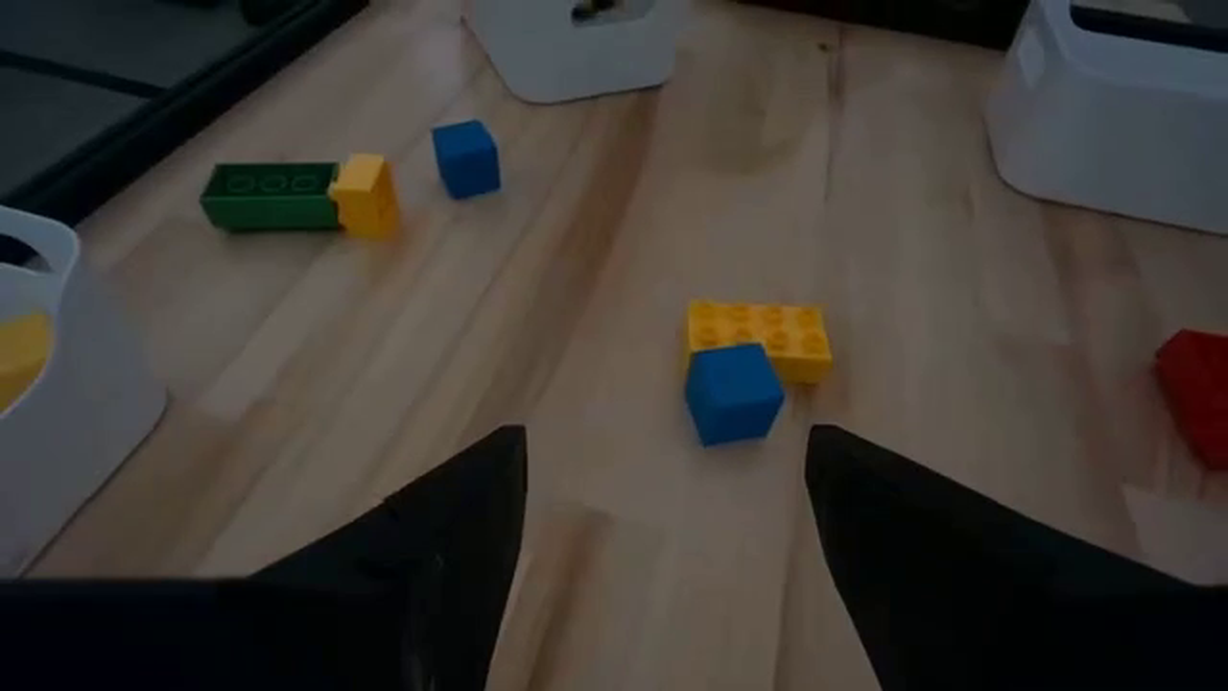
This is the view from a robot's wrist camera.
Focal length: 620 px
1. Figure out the length of the long green brick.
1. 3.5 inches
2. 5.0 inches
3. 2.4 inches
4. 7.2 inches
3. 2.4 inches
2. What is the true length of the small yellow block @ (359, 190), not its size in pixels?
1. 0.6 inches
2. 1.2 inches
3. 1.7 inches
4. 0.8 inches
3. 1.7 inches
3. Hey, how wide's the small yellow block @ (359, 190)?
1. 0.6 inches
2. 1.2 inches
2. 1.2 inches
4. Not the pixel distance, the real one: how far is the blue block @ (735, 394) from the long green brick @ (261, 194)?
1. 10.4 inches
2. 14.9 inches
1. 10.4 inches
